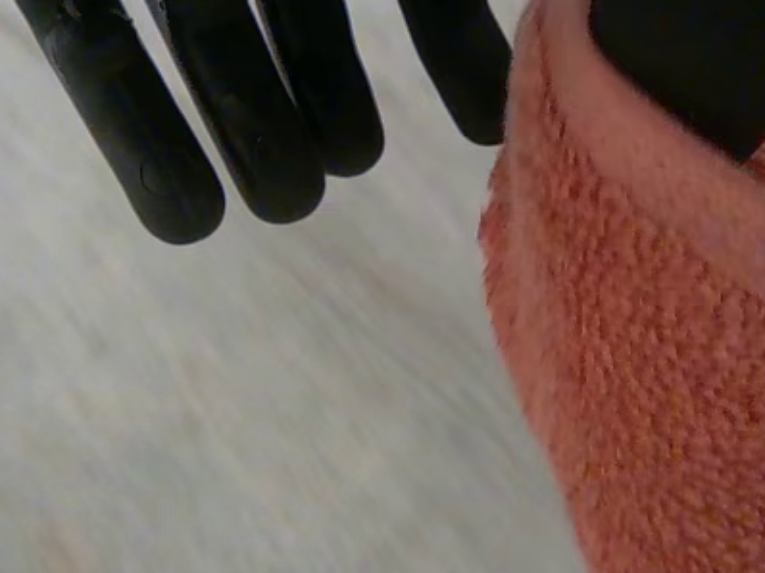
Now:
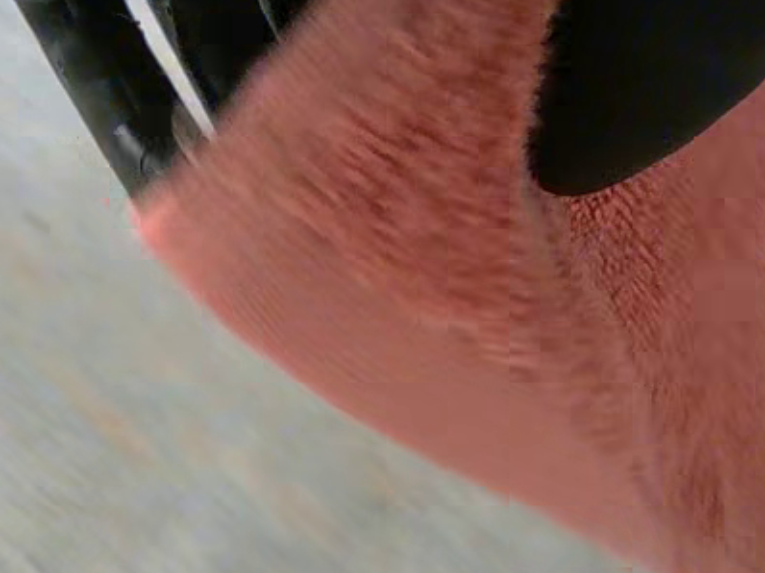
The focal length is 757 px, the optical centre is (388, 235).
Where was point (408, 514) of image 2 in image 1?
out of view
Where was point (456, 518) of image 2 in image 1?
out of view
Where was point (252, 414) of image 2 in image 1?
out of view
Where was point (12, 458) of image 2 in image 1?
out of view
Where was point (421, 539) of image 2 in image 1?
out of view
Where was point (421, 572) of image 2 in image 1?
out of view
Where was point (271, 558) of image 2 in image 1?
out of view
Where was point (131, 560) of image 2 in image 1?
out of view
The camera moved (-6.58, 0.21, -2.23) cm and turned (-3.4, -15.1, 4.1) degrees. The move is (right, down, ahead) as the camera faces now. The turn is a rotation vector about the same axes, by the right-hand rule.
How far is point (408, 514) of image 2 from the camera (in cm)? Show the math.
Same point in image 1: out of view, so can't triangulate
Depth by eye ≈ 53.0 cm
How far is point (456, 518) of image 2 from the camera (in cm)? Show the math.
Same point in image 1: out of view, so can't triangulate
Depth by eye ≈ 52.7 cm
